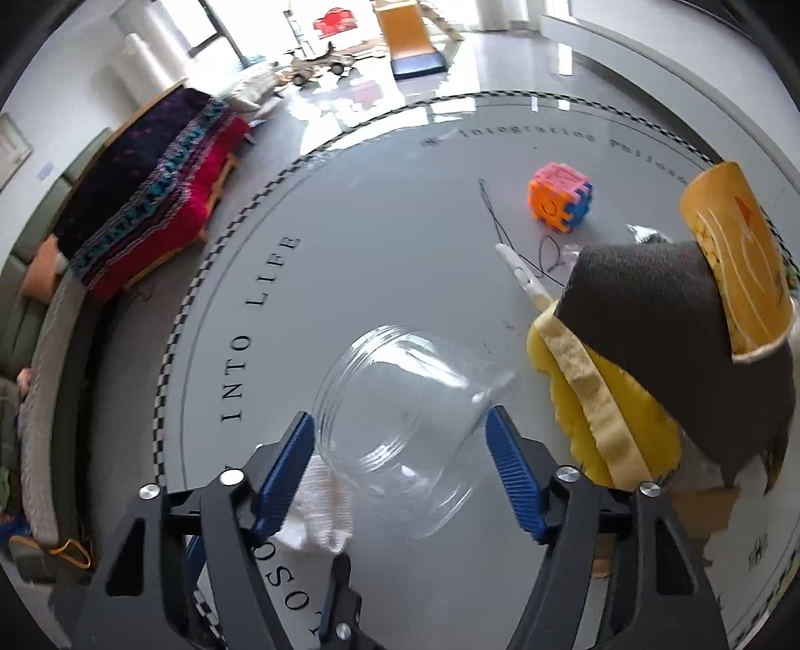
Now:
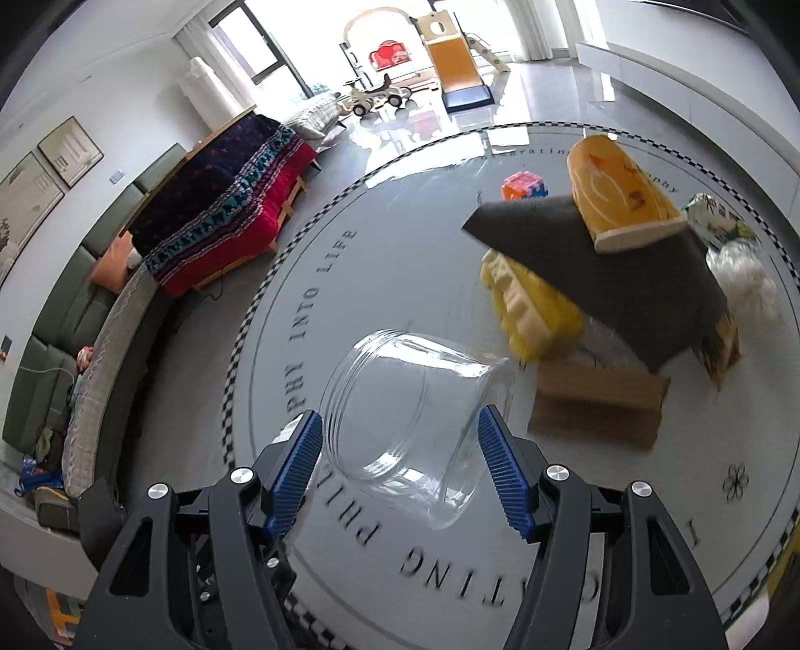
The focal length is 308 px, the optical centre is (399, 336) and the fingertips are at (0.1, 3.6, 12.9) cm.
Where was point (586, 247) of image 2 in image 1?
[722, 355]
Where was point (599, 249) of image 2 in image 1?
[737, 363]
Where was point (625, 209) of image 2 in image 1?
[775, 306]
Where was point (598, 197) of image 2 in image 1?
[749, 276]
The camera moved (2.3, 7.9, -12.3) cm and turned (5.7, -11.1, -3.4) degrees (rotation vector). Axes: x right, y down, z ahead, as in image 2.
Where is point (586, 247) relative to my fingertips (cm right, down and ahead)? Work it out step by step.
Same point in image 1: (722, 355)
Lens distortion: too large to triangulate
Estimated depth ≈ 16.7 cm
Right of the camera ≈ 12.1 cm
Down from the camera ≈ -5.8 cm
From the fingertips = (right, down, depth) − fingertips = (12.1, -5.8, 16.7) − (0.1, 3.6, 12.9) = (12.0, -9.4, 3.8) cm
Would the fingertips close on that exact spot? no
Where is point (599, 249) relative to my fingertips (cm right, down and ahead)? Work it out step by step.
Same point in image 1: (737, 363)
Lens distortion: too large to triangulate
Estimated depth ≈ 16.0 cm
Right of the camera ≈ 12.7 cm
Down from the camera ≈ -5.6 cm
From the fingertips = (right, down, depth) − fingertips = (12.7, -5.6, 16.0) − (0.1, 3.6, 12.9) = (12.6, -9.2, 3.1) cm
Would the fingertips close on that exact spot? no
